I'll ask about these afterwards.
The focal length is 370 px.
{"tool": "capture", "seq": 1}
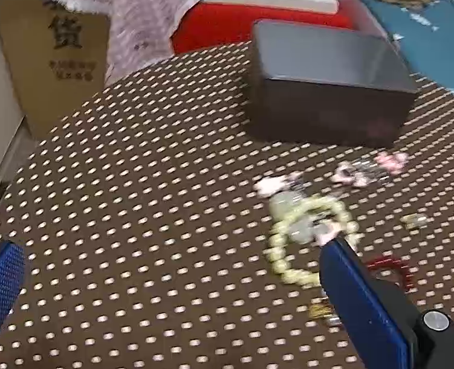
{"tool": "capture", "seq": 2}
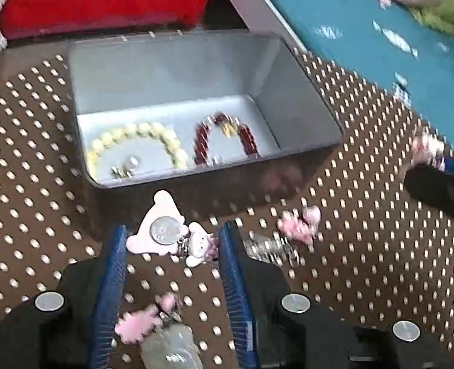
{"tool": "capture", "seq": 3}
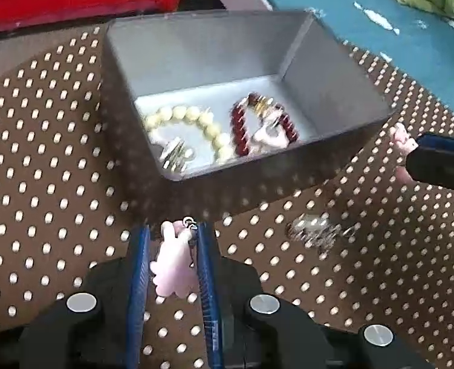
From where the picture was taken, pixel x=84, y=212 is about 0.19 metres away.
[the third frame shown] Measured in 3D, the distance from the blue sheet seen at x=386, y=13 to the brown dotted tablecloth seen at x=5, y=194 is 1.27 metres.
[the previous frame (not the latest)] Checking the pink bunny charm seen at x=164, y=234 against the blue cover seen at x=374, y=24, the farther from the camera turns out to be the blue cover.
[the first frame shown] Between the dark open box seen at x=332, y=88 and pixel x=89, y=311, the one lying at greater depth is the dark open box seen at x=332, y=88.
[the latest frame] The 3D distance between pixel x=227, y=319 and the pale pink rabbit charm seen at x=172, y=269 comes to 0.05 metres.
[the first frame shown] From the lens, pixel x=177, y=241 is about 0.26 metres away.
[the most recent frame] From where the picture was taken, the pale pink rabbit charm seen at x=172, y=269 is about 0.12 metres away.
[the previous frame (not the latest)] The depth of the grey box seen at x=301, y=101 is 0.24 metres.
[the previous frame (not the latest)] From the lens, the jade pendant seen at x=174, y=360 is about 0.18 metres away.
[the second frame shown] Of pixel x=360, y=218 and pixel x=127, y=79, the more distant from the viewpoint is pixel x=360, y=218.
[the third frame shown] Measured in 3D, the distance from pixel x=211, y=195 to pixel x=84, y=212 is 0.07 metres.
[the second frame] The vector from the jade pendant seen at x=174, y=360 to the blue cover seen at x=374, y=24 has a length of 1.16 metres.
